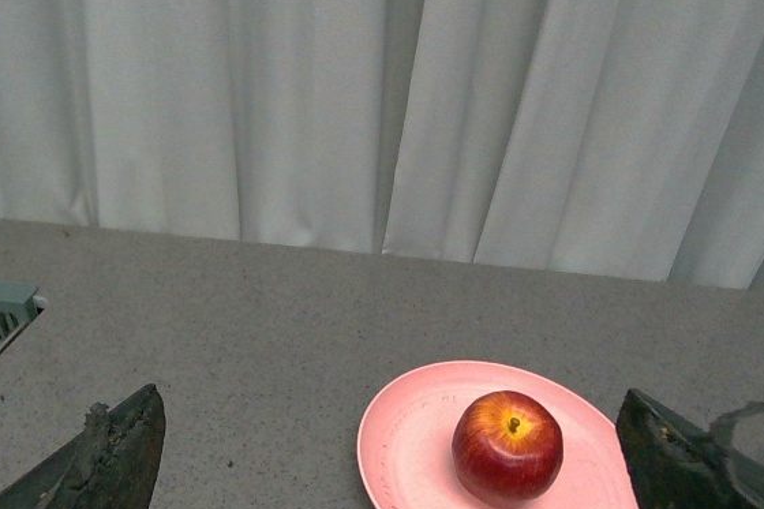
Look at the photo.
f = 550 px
Teleop here, how wide is the apple so I can set the jaws in centimeters? Round it. Tell me briefly. 8 cm, roughly.
How far away from the viewer does the apple sit in centimeters? Round it. Tell me briefly. 38 cm, roughly.
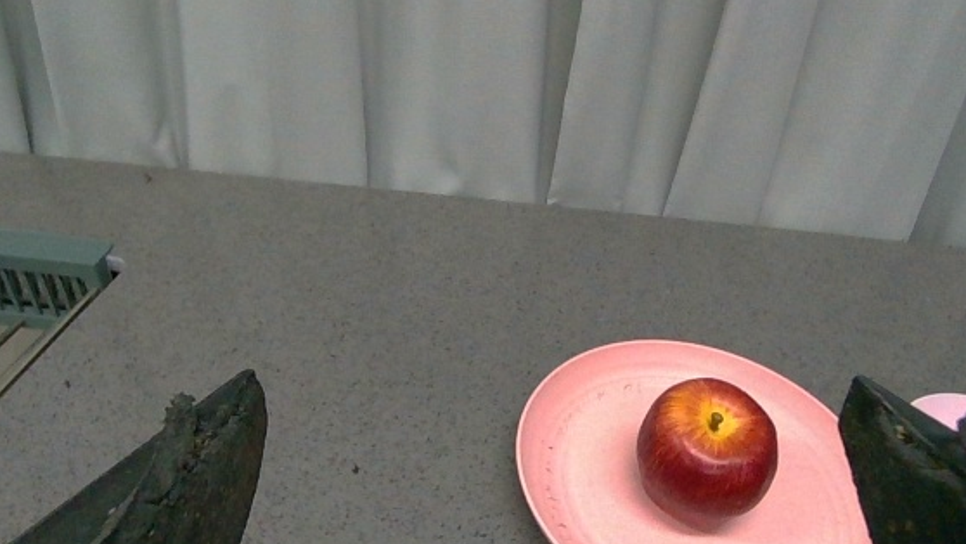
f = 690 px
How far away from the viewer does the apple sit in centimeters? Round it. Tell me briefly. 38 cm, roughly.
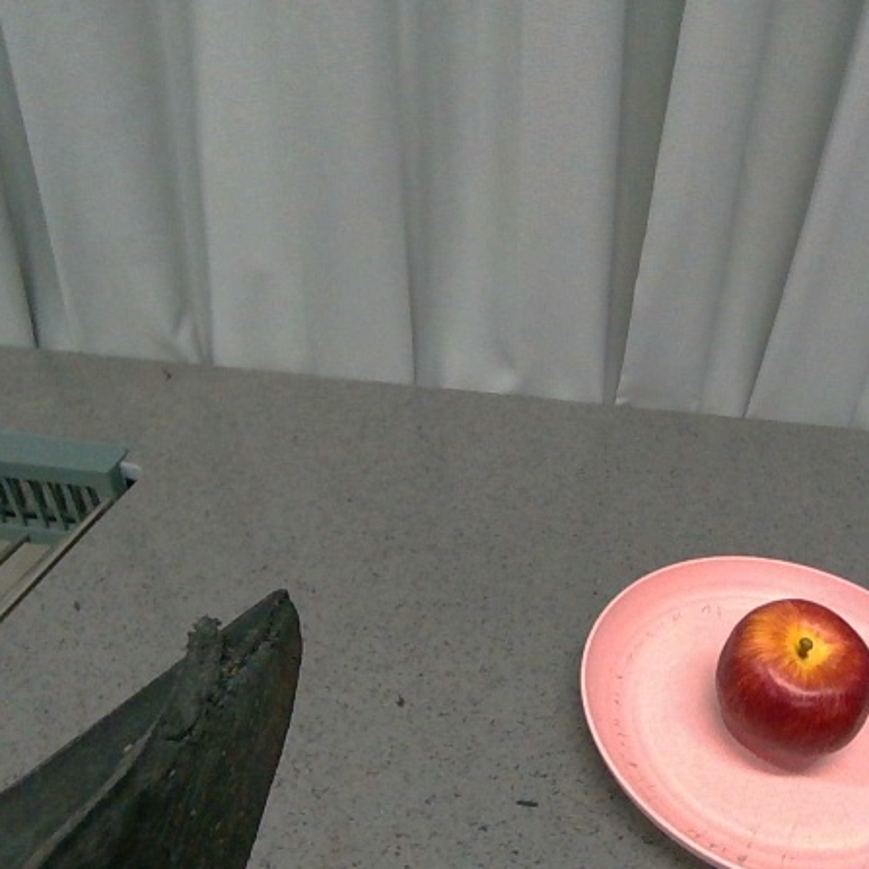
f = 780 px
How far away from the viewer does the apple sit in centimeters? Round it. Tell me briefly. 38 cm, roughly.
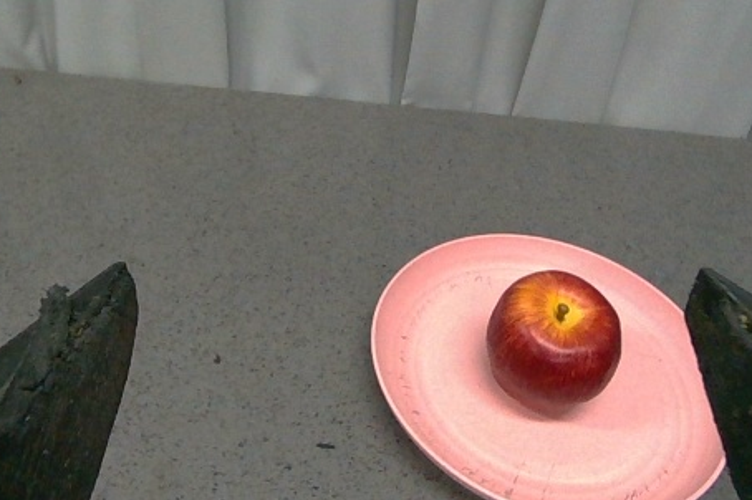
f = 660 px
How far away from the viewer does the plate sit in centimeters? Round it. Tell me briefly. 39 cm, roughly.
